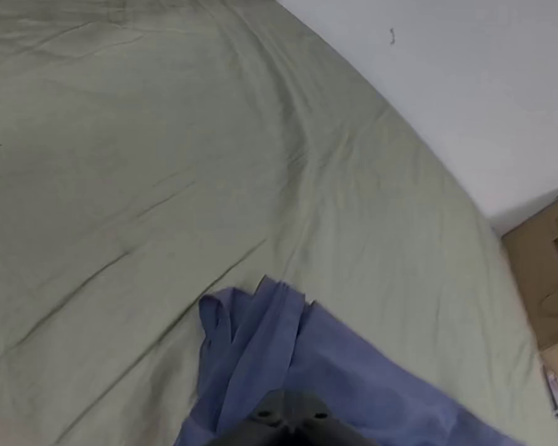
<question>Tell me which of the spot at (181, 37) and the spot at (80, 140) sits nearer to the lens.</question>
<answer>the spot at (80, 140)</answer>
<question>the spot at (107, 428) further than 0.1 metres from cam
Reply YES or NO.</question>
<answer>YES</answer>
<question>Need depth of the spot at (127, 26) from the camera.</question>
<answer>roughly 0.376 metres</answer>
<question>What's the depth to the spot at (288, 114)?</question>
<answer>roughly 0.513 metres</answer>
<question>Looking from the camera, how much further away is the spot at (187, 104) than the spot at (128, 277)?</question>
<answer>roughly 0.149 metres</answer>
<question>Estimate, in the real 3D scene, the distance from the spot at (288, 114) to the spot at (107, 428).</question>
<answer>roughly 0.463 metres</answer>
